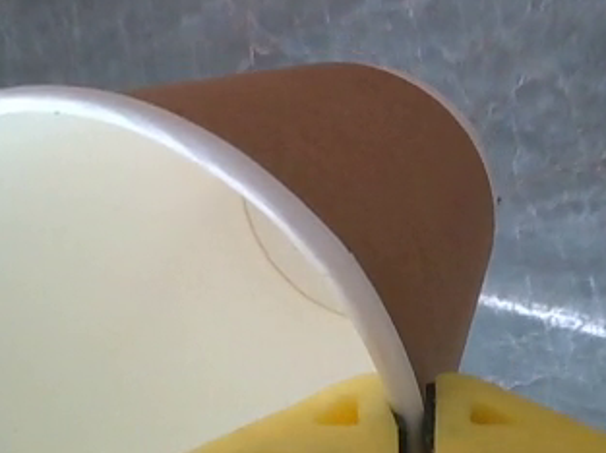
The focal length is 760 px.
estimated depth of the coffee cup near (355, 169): 9.6 cm
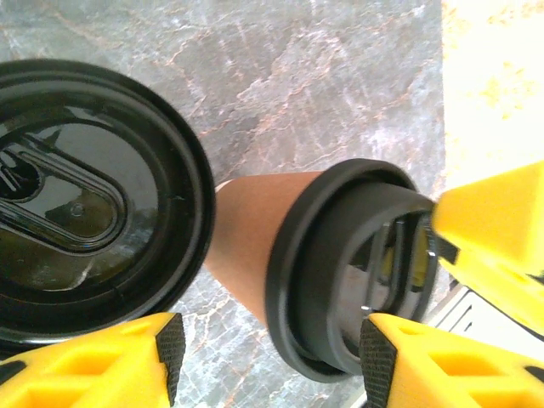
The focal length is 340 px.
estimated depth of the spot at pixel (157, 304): 12.0 cm
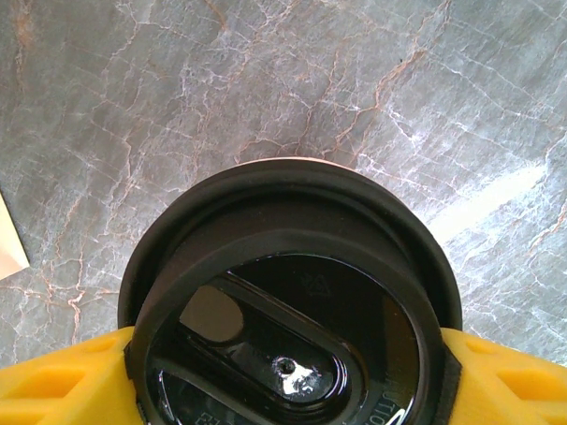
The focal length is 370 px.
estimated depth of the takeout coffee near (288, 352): 8.9 cm
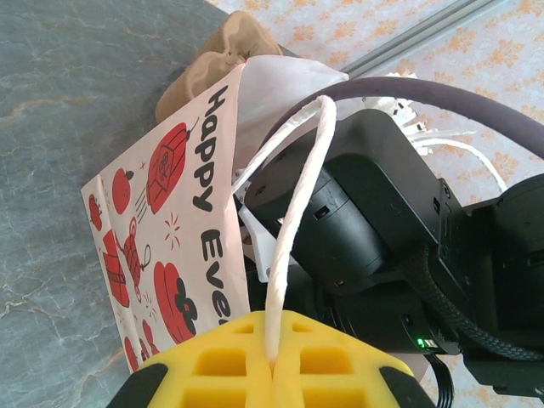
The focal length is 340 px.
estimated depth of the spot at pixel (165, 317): 21.7 cm
